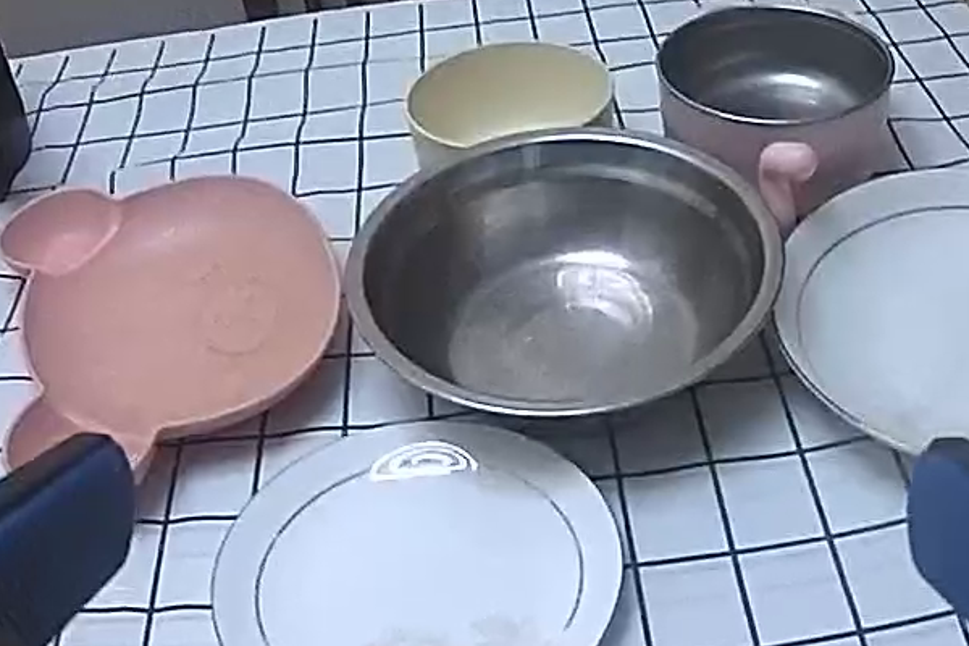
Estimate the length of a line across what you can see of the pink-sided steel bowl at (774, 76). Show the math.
True size ~ 11.2 cm
Edges: (664, 122), (887, 115)
Size in the image = sqrt((887 - 664)**2 + (122 - 115)**2) = 223 px
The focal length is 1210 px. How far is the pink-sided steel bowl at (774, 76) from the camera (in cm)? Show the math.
Distance from the camera = focal length * true size / size in the image = 1210 * 11.2 / 223 = 60.8 cm
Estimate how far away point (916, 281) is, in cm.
54.9
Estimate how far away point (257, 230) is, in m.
0.622
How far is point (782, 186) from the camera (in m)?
0.554
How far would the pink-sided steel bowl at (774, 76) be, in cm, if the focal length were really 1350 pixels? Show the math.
Distance from the camera = focal length * true size / size in the image = 1350 * 11.2 / 223 = 67.8 cm
